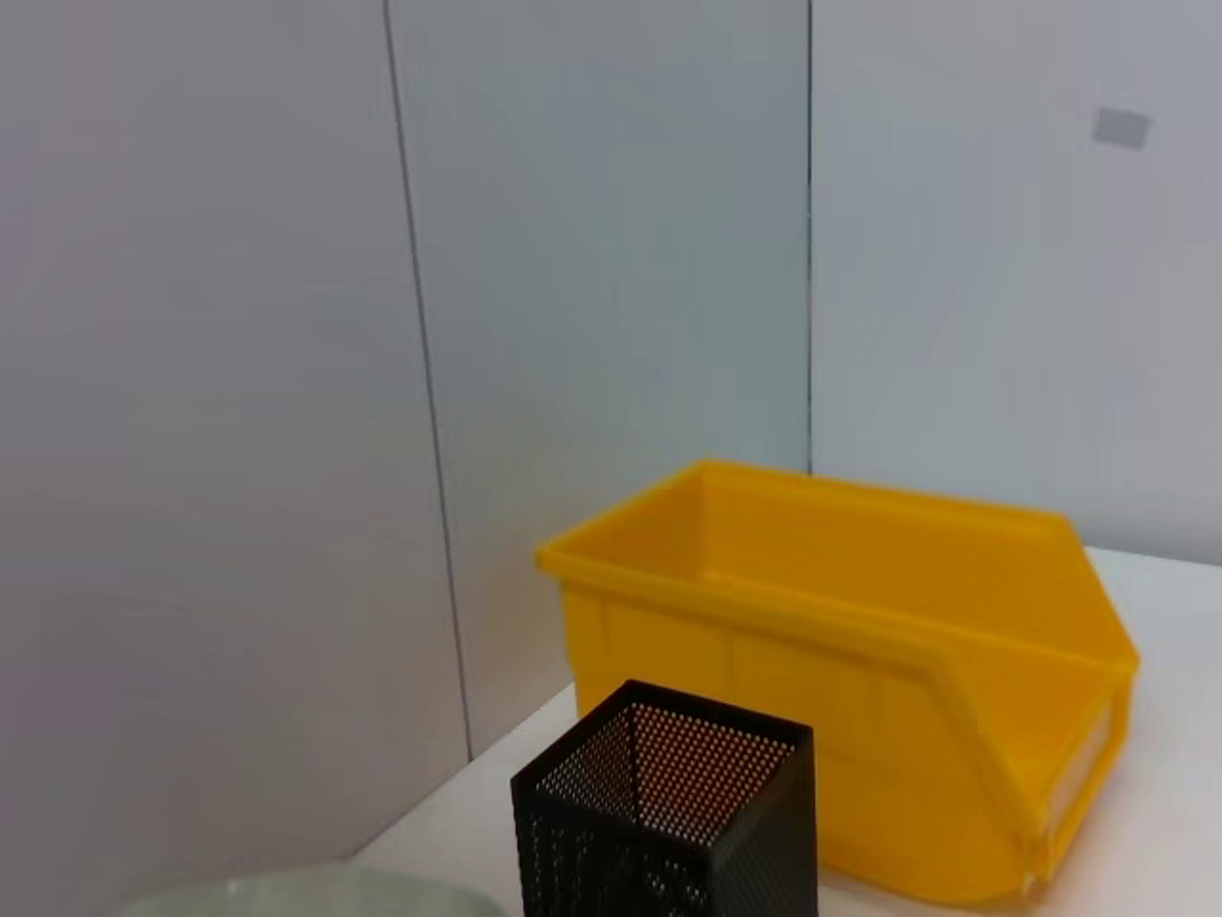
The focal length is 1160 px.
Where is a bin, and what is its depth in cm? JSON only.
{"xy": [860, 650], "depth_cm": 41.8}
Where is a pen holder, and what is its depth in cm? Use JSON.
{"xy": [671, 803], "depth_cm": 41.5}
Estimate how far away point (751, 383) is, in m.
0.768
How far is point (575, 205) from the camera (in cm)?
58.4
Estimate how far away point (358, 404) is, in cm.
47.7
